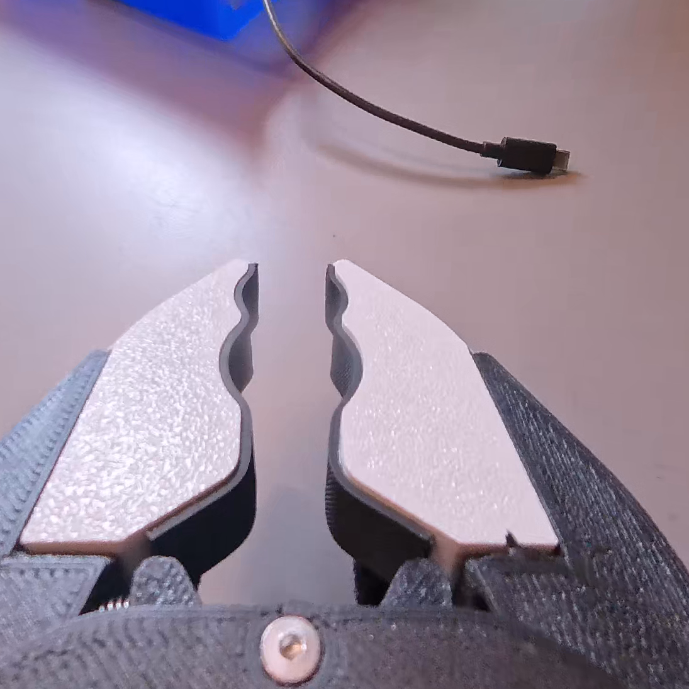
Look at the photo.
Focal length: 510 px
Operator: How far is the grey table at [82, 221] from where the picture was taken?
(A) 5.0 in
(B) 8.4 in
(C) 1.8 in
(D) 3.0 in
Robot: B
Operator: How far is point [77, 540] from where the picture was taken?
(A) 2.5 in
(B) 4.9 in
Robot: A
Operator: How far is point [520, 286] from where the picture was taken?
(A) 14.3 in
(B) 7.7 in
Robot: B
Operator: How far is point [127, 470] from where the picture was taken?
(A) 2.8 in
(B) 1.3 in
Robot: A
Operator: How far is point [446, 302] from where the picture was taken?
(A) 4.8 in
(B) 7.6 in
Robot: B
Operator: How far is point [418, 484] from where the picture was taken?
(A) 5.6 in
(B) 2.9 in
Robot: B
